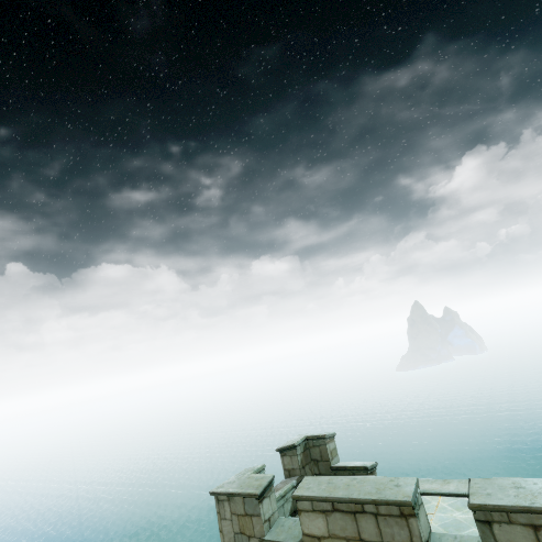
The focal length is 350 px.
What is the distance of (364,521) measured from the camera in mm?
6129

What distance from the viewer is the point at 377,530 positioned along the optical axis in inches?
237

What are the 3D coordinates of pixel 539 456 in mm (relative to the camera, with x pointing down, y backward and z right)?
(35910, -71067, 50843)

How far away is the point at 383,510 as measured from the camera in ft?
19.6

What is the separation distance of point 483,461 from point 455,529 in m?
95.8

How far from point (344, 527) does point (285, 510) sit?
3.02 meters

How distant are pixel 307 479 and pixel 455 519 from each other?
3109 mm

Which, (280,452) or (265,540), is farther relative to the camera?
(280,452)

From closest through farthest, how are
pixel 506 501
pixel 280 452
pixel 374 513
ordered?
pixel 506 501, pixel 374 513, pixel 280 452

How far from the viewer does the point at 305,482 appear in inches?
281

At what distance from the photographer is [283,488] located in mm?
9187

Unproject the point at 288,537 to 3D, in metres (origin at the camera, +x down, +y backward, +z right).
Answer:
(5.12, -6.99, 0.30)

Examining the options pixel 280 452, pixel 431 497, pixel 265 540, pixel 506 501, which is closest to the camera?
pixel 506 501

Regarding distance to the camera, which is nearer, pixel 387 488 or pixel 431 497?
pixel 387 488

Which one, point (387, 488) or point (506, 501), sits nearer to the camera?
point (506, 501)

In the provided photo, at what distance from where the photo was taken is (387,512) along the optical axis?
594cm

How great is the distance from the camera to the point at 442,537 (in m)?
5.92

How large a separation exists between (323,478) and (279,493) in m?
2.49

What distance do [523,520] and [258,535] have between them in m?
4.67

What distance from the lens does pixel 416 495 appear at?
19.5 feet

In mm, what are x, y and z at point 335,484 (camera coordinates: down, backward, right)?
(3988, -6757, 1168)

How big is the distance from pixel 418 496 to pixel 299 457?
4429mm

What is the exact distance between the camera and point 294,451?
32.7ft
